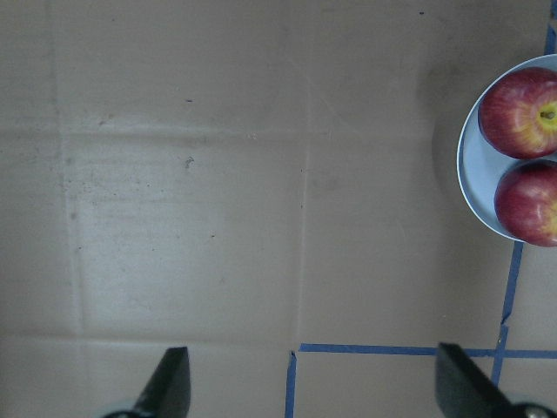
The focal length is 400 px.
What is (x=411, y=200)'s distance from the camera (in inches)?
16.66

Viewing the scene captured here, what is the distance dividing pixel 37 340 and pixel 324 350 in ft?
1.069

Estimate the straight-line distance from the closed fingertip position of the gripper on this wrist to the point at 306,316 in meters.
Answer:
0.297

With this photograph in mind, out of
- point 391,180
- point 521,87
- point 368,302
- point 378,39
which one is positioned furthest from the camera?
point 368,302

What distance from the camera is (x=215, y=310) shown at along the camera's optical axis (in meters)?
0.450

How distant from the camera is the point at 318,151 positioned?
413 mm

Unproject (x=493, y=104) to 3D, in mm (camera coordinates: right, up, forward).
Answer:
(187, 91, 353)

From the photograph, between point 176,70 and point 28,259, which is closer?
point 176,70

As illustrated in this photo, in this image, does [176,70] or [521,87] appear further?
[176,70]

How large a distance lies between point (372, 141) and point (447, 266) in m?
0.160

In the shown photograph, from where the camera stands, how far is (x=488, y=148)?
405 millimetres

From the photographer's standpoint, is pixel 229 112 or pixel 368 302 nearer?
pixel 229 112

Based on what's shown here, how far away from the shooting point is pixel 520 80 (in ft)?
1.122

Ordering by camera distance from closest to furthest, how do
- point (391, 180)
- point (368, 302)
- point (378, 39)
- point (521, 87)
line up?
point (521, 87) < point (378, 39) < point (391, 180) < point (368, 302)

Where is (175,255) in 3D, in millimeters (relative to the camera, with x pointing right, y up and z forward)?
(-113, -50, 437)

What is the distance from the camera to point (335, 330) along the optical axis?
0.453 m

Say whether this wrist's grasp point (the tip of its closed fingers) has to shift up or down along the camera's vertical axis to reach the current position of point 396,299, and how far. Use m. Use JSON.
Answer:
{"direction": "down", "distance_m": 0.041}

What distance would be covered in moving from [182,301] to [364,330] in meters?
0.205

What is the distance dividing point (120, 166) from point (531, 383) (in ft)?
1.705

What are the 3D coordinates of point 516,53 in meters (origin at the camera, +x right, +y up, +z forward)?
(0.230, 0.151, 0.392)

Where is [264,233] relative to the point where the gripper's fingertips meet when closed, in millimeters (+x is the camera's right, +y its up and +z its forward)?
(-29, 31, 271)

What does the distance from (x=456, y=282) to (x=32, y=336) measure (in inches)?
18.83

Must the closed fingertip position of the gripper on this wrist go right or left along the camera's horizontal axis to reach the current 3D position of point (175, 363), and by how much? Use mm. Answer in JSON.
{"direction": "left", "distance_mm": 46}

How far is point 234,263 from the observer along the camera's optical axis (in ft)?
1.439

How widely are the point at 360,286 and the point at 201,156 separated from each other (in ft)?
0.721

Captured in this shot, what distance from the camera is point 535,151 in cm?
34.7

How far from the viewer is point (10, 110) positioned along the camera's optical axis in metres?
0.407
